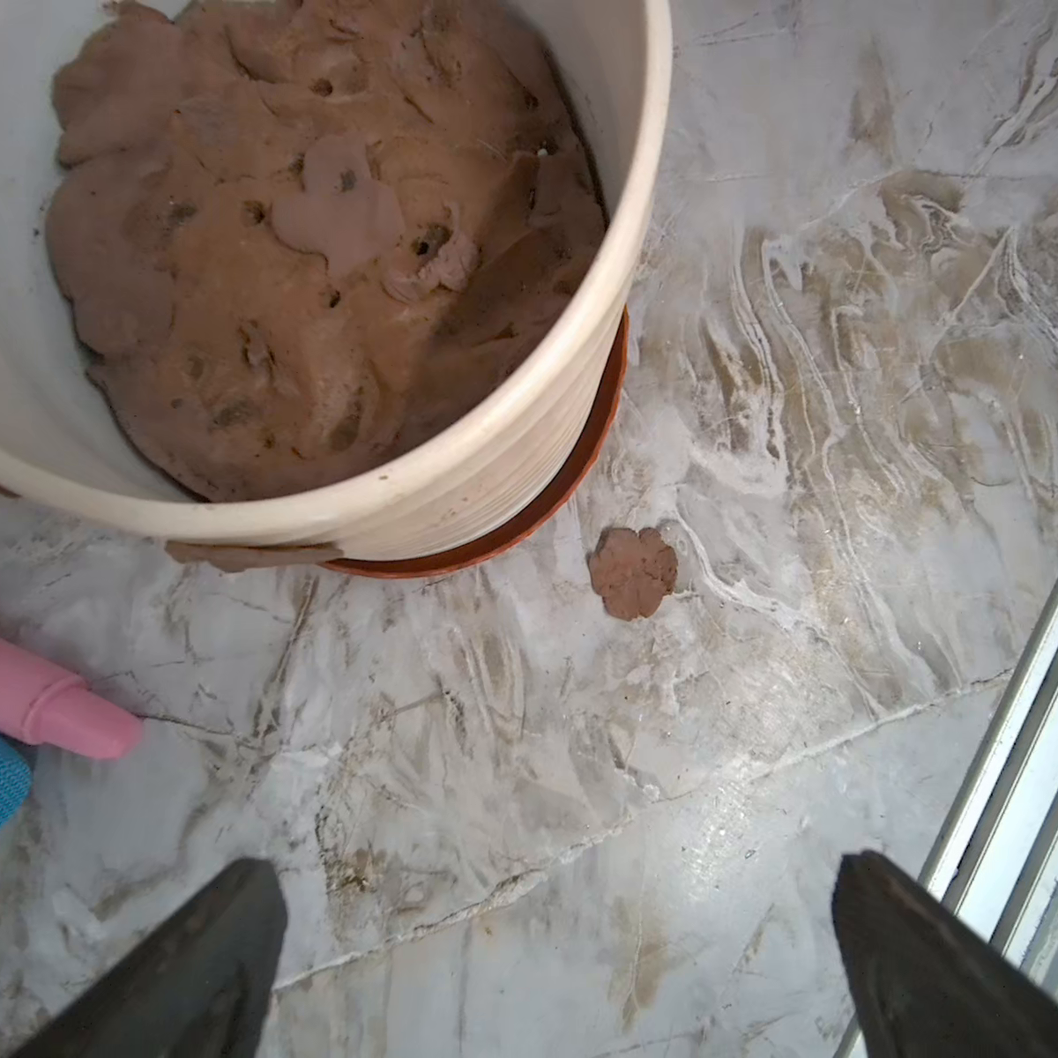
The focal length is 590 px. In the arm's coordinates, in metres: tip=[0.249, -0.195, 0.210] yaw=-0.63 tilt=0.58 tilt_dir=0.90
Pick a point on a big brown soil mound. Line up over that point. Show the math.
Big brown soil mound: pixel (313, 257)
Going straight down, the gripper lands at: (551, 707)
Error right in the image ≈ -0.076 m
Error up in the image ≈ 0.146 m
Image right, in the arm's axes = (cos(yaw), sin(yaw)) = (cos(-0.63), sin(-0.63)) = (0.808, -0.589)
Image up, in the arm's axes = (-sin(yaw), cos(yaw)) = (0.589, 0.808)
Move = error right * image right + error up * image up = -0.076 * (0.808, -0.589) + 0.146 * (0.589, 0.808) = (0.025, 0.163) m
New position = tip + move = (0.249, -0.195) + (0.025, 0.163) = (0.274, -0.032) m
Length of the move = sqrt(0.025^2 + 0.163^2) = 0.165 m
Lined up already (within 0.02 m)? 0.165 >= 0.02, so no
